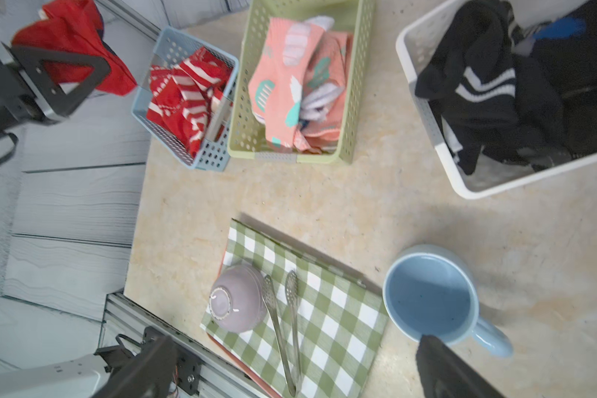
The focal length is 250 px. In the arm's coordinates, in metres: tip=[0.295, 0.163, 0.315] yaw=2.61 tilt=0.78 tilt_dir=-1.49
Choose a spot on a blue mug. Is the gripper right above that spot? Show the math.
Blue mug: pixel (431, 303)
Where the gripper would land: (396, 273)
Offset right in the picture ≈ 0.033 m
Offset up in the picture ≈ -0.039 m
Picture right, in the arm's axes = (cos(yaw), sin(yaw)) = (cos(2.61), sin(2.61)) = (-0.862, 0.507)
Picture up, in the arm's axes = (-sin(yaw), cos(yaw)) = (-0.507, -0.862)
Move = offset right · picture right + offset up · picture up = 0.033 · (-0.862, 0.507) + (-0.039) · (-0.507, -0.862) = (-0.009, 0.050) m
Goal = tip + move = (0.295, 0.163) + (-0.009, 0.050) = (0.286, 0.213) m
Length of the move = √((-0.009)² + 0.050²) = 0.051 m
Lined up (within 0.02 m)? 0.051 ≥ 0.02, so no
